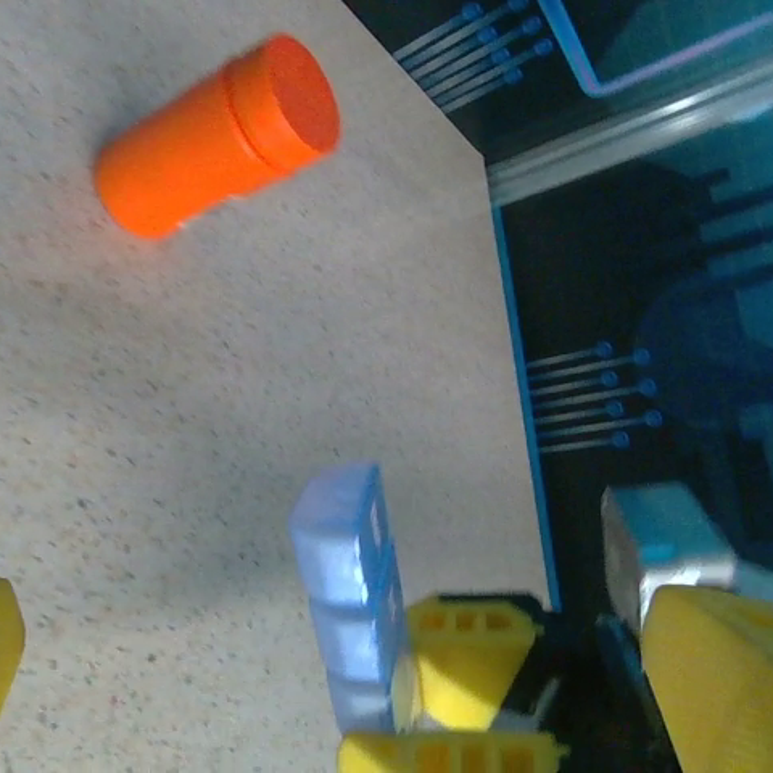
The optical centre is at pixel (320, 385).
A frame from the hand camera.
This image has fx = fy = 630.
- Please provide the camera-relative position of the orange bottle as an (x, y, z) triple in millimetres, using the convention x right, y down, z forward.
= [-42, -99, 252]
